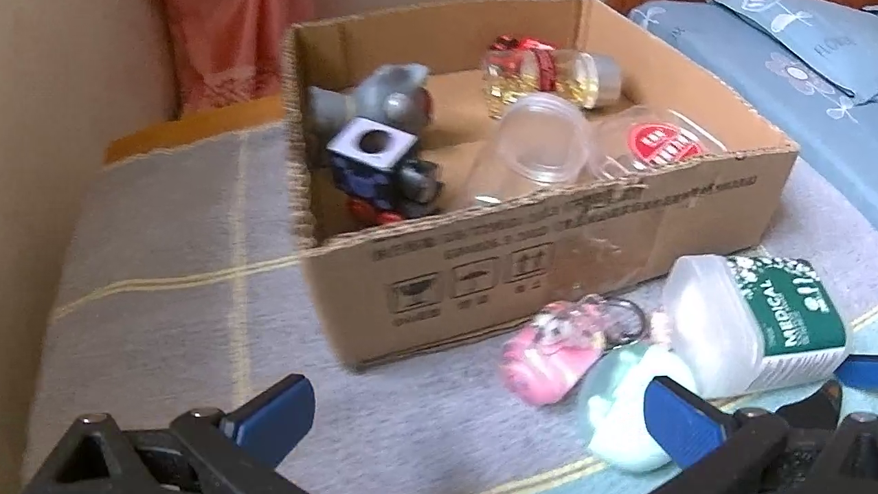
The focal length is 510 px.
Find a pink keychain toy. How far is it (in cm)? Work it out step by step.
Position in the image: (563, 341)
Opposite edges: (542, 309), (589, 368)
Span in pixels = √((589 - 542)² + (368 - 309)²) = 75 px
True span ≈ 3.2 cm
Depth = focal length · true span / span in pixels = 510 · 3.2 / 75 = 21.8 cm
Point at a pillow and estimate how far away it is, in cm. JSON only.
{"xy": [849, 47], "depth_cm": 76.8}
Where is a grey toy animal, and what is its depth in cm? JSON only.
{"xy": [391, 96], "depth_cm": 27.3}
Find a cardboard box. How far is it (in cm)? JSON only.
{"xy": [402, 288], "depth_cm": 19.4}
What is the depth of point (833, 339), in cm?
19.4
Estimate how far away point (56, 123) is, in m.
0.339
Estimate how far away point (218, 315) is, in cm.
23.8
